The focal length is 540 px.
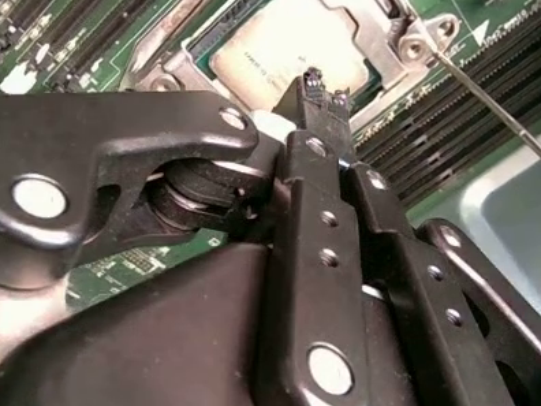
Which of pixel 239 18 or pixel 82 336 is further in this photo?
pixel 239 18

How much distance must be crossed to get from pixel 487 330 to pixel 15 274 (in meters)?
0.091

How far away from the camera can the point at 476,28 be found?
0.185 metres

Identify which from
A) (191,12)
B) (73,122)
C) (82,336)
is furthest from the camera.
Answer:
(191,12)

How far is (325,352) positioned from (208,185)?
5.6cm

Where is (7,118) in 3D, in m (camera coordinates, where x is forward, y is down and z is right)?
(0.081, -0.013, -0.039)

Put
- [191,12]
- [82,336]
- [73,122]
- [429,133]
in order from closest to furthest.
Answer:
[82,336]
[73,122]
[191,12]
[429,133]

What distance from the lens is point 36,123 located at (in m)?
0.084

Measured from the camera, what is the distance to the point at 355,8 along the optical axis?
17.0cm

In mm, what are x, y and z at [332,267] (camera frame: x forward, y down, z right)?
(87, 10, 10)

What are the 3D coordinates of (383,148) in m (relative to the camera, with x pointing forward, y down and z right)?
(0.205, -0.020, 0.042)

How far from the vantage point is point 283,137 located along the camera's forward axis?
0.137 m

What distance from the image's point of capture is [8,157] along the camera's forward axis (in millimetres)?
75

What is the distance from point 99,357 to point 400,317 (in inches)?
2.11

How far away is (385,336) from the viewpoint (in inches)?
3.55

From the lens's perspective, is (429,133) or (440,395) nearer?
(440,395)

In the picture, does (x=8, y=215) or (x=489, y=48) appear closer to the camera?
(x=8, y=215)

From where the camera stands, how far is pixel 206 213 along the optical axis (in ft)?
0.384

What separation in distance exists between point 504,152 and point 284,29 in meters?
0.105

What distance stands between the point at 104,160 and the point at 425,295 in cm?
5.8

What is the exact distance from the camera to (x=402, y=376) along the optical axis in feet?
0.274

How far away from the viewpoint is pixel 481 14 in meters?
0.182

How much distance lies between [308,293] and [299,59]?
0.377ft
